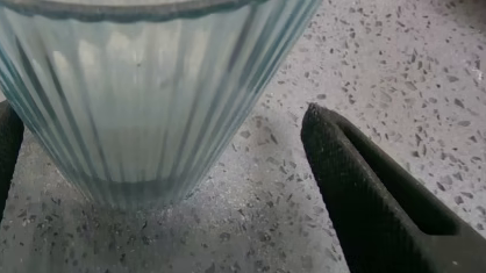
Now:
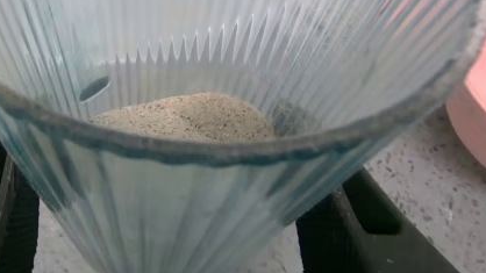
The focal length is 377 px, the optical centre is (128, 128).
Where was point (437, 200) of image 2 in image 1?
[462, 58]
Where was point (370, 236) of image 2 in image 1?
on the gripper
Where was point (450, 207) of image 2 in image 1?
[477, 66]
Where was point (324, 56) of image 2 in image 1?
out of view
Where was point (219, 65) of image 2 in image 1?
out of view
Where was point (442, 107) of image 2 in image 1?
out of view
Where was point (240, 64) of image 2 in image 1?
out of view
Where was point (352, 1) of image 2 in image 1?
out of view
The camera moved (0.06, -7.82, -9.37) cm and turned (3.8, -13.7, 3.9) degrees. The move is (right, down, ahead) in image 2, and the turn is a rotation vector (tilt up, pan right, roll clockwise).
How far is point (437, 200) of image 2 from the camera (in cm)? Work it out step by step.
Match in image 1: (462, 58)
Lens distortion: small
Corrected for the turn = (462, 58) rotated by (-3.8, 13.7, -3.9) degrees = (656, 34)
Disparity in x = 656 - 437 = 219 px
Pixels from centre = 656 - 128 = 528 px
Depth = (focal length * move right - pixels from centre * move ahead) / disparity = (377 * 0.06 - 528 * (-9.37)) / 219 = (22.62 - (-4947.36)) / 219 = 4969.98 / 219 = 22.7 cm
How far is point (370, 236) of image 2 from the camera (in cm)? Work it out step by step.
Match in image 1: it moves with the camera, so can't triangulate
Estimated depth ~ 7.5 cm
